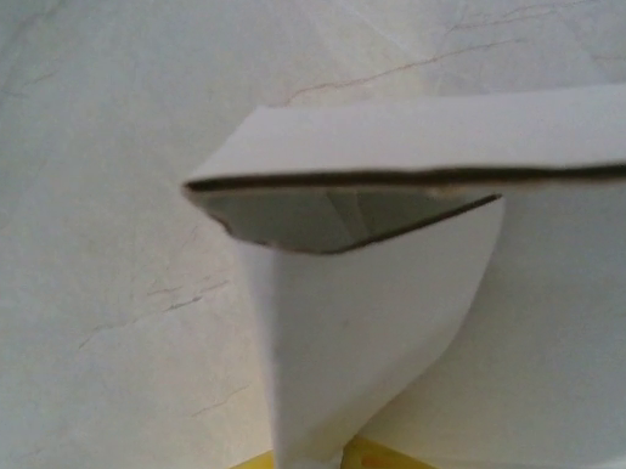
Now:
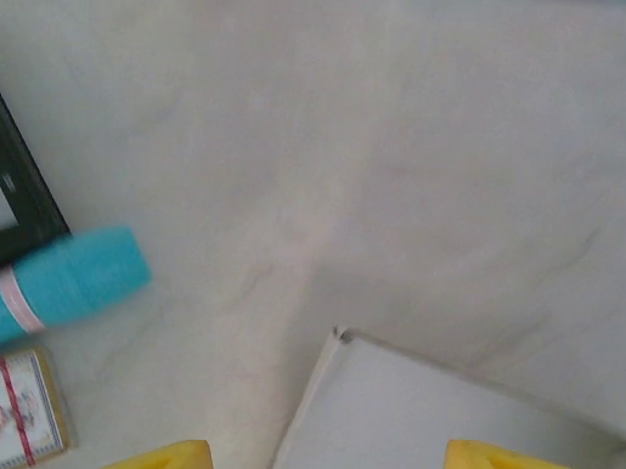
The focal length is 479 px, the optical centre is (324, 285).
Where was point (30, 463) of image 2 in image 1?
out of view
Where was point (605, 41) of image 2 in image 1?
out of view
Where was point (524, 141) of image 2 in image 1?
out of view
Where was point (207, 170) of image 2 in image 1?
out of view
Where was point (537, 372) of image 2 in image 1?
out of view
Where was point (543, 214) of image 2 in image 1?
out of view
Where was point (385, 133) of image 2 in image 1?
out of view
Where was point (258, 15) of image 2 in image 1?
out of view
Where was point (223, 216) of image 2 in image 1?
out of view
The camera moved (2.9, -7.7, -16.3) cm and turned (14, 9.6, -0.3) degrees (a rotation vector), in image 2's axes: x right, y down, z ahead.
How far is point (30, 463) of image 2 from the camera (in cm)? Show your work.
Match in image 1: out of view, so can't triangulate
Estimated depth ≈ 23.9 cm
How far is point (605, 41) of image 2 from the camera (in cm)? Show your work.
Match in image 1: out of view, so can't triangulate
Estimated depth ≈ 46.2 cm
